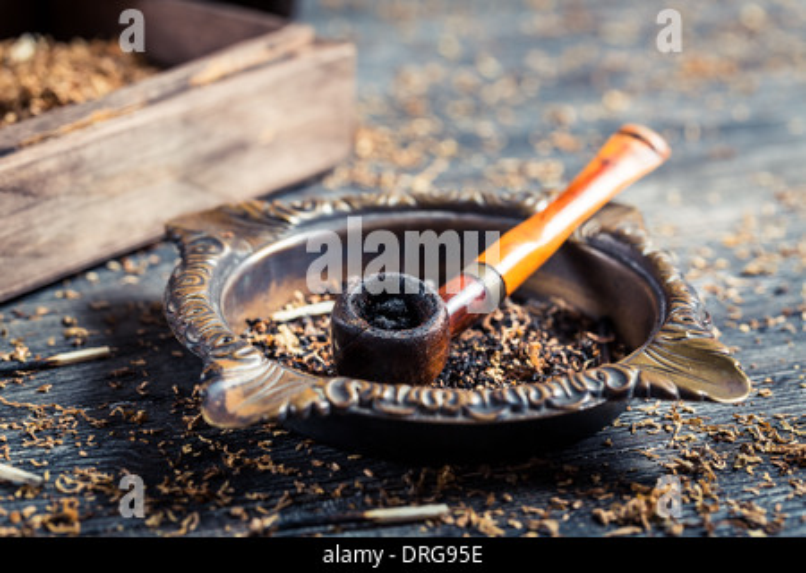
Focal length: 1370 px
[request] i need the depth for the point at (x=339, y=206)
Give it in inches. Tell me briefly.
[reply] Around 18.0 inches.
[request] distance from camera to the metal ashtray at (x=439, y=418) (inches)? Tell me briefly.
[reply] Around 14.5 inches.
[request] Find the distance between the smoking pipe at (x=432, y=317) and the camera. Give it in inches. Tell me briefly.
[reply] It's roughly 15.8 inches from the lens.
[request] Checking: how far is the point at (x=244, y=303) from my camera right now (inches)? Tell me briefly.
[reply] About 17.4 inches.
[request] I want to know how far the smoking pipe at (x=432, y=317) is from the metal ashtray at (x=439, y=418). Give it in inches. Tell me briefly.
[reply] It comes to 1.6 inches.
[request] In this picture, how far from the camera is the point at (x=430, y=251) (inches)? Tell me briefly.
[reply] I'd say 18.2 inches.
